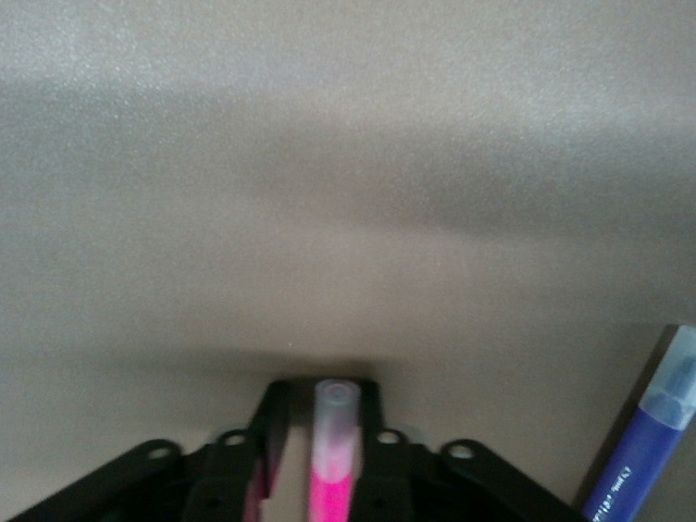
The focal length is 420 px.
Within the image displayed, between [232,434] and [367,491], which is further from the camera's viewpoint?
[232,434]

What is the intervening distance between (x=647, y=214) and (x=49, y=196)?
7.19 inches

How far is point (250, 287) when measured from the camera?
135 mm

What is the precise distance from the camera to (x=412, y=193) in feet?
0.415

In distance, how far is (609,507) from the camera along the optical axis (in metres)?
0.156

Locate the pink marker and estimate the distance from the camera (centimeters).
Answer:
(332, 479), 15.2 centimeters

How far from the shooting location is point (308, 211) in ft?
0.418

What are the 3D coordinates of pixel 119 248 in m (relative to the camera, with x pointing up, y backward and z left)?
(0.005, -0.130, 0.072)

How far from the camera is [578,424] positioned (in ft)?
0.511

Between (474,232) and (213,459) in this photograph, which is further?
(474,232)

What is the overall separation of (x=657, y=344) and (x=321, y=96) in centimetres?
14.0

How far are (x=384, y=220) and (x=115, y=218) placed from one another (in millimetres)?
81

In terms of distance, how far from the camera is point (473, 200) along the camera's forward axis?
128mm

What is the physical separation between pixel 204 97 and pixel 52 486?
0.515ft

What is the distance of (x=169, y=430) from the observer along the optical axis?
5.98 inches

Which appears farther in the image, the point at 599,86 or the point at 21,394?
the point at 21,394

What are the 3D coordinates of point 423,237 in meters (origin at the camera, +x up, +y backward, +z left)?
(0.009, -0.131, -0.022)

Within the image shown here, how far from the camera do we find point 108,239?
129mm
